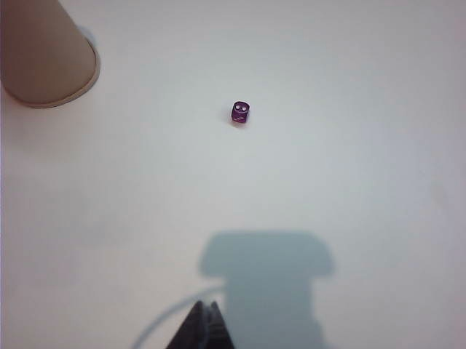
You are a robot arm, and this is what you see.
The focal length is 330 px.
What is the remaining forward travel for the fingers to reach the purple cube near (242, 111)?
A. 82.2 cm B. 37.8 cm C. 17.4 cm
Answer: C. 17.4 cm
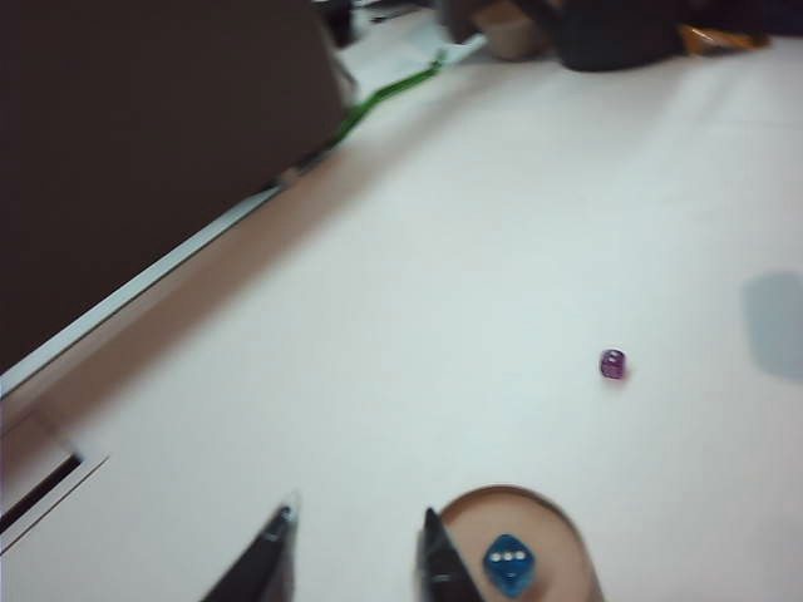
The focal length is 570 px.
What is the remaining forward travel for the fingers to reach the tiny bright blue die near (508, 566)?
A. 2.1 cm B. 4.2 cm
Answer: B. 4.2 cm
